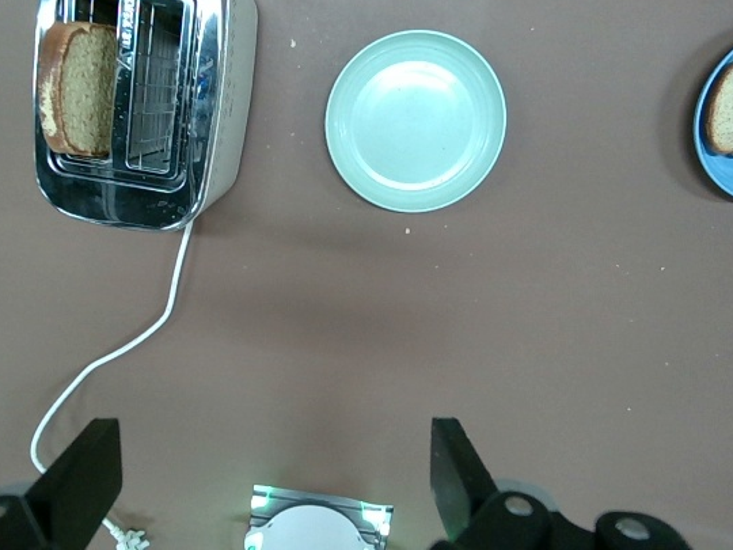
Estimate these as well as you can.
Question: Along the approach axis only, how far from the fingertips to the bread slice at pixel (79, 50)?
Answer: 25.2 centimeters

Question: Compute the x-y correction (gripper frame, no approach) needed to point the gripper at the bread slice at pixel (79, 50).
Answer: left by 16.8 centimeters, up by 17.8 centimeters

